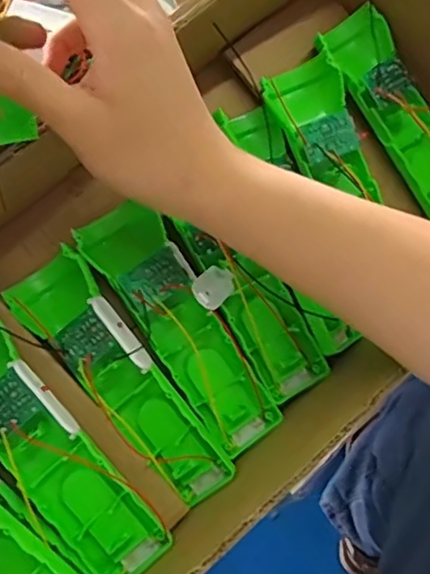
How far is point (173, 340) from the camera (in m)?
0.346
